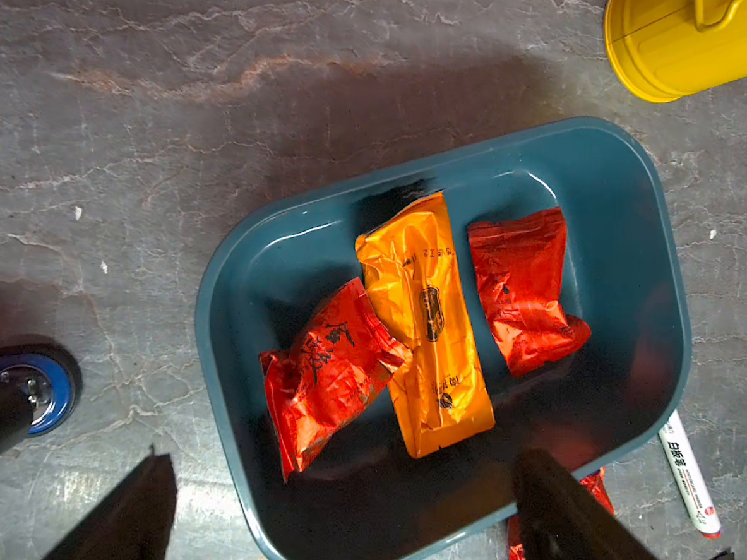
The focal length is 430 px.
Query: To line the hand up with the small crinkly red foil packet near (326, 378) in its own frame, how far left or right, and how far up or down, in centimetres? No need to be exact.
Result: To line the gripper up with the small crinkly red foil packet near (326, 378) in its own frame, it should move 1 cm to the left and 7 cm down.
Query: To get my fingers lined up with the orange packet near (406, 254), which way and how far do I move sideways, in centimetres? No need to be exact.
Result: The left-right offset of the orange packet near (406, 254) with respect to the end effector is 3 cm to the right.
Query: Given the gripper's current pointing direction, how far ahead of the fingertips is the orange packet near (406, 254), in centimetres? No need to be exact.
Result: Along where the gripper points, the separation between its tips and the orange packet near (406, 254) is 14 cm.
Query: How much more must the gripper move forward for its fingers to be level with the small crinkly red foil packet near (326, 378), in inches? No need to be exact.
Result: In the gripper's forward direction, the gap from the tips to the small crinkly red foil packet near (326, 378) measures 4 in.
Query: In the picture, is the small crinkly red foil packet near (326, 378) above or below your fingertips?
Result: In the picture, the small crinkly red foil packet near (326, 378) is above the fingertips.
